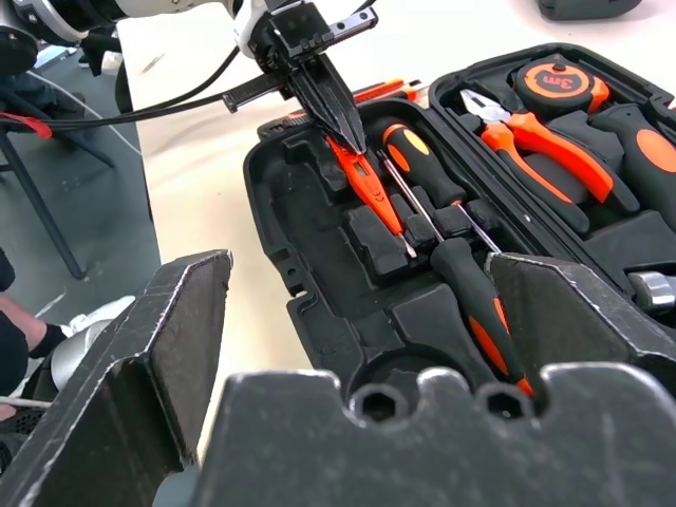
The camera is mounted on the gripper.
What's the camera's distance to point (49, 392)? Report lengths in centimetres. roughly 36.5cm
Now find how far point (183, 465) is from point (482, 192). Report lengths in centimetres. roughly 23.8cm
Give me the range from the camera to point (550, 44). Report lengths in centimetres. roughly 33.9cm
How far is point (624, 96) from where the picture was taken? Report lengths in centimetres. roughly 30.1cm
